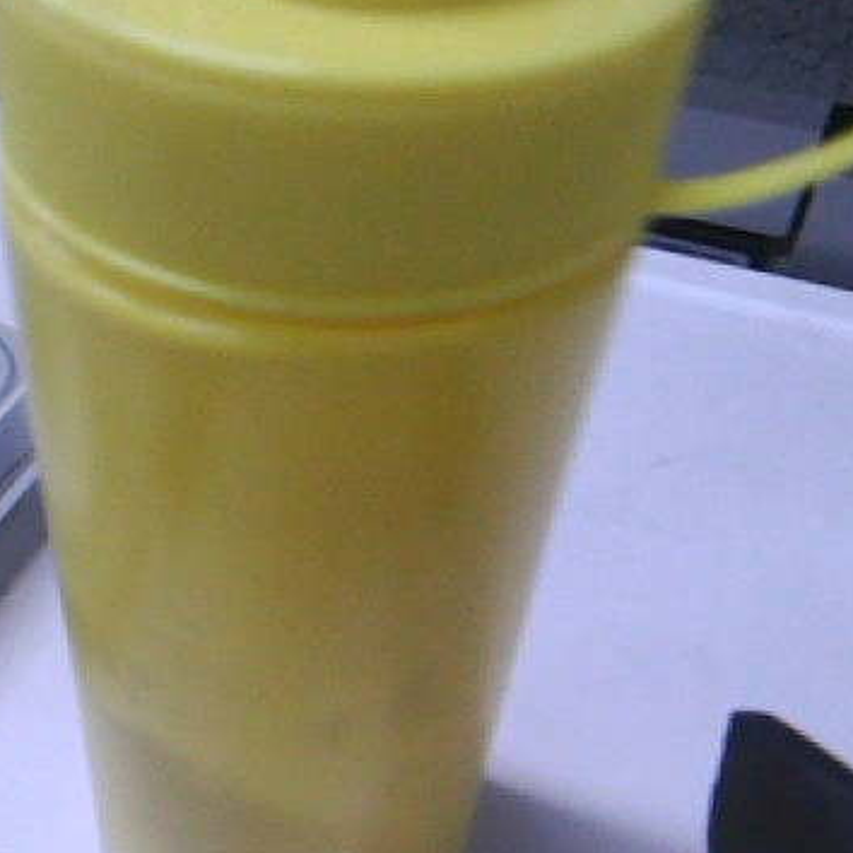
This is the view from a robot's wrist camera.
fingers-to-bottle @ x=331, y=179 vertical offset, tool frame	6 centimetres up
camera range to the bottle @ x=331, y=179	9 centimetres
